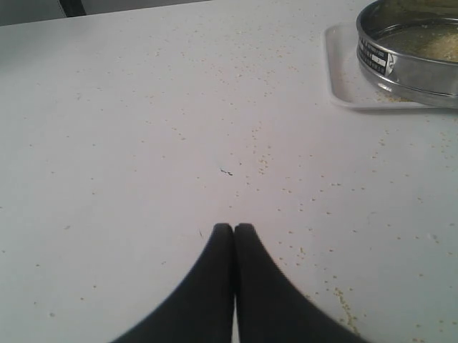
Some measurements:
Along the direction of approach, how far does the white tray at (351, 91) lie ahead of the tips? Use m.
0.302

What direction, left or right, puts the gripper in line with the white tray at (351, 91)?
right

